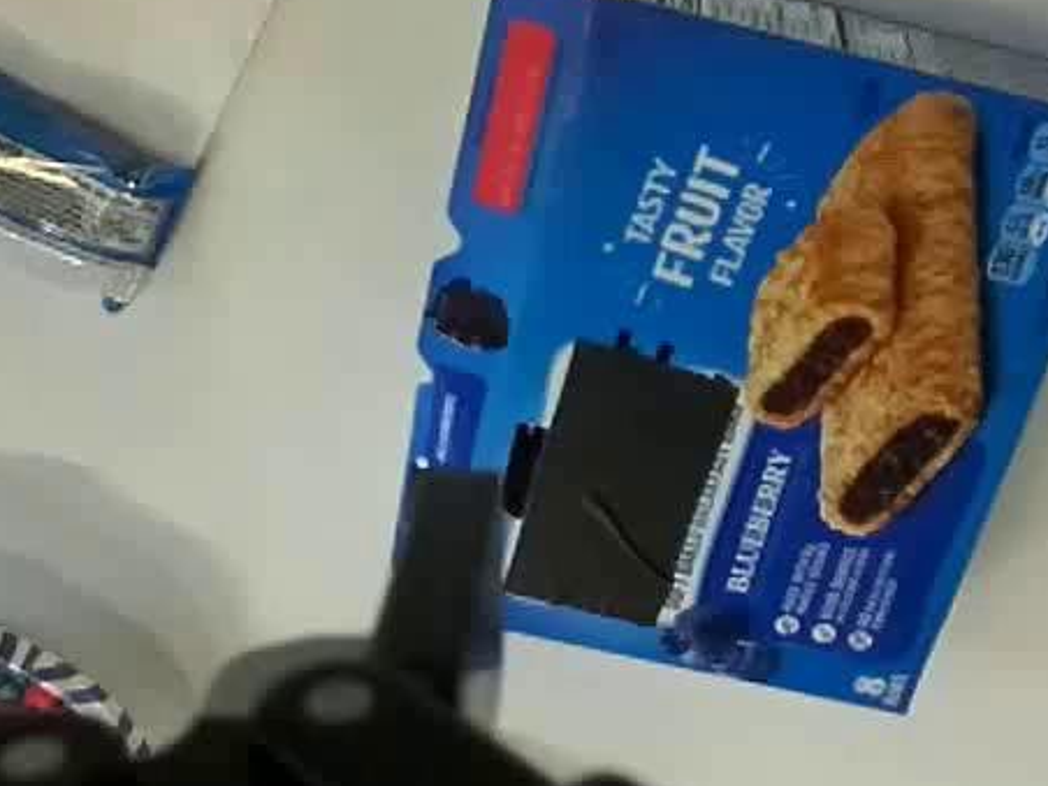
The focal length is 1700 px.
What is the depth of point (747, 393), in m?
0.461
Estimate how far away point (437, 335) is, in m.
0.464
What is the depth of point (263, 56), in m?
0.463
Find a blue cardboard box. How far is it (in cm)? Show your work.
Pixel: (777, 207)
Edges: (441, 260), (1033, 408)
Apparent span = sqrt((1033 - 441)^2 + (408 - 260)^2) = 610 px
Physical span ≈ 16.5 cm
Distance = focal length * physical span / apparent span = 1700 * 16.5 / 610 = 46.0 cm
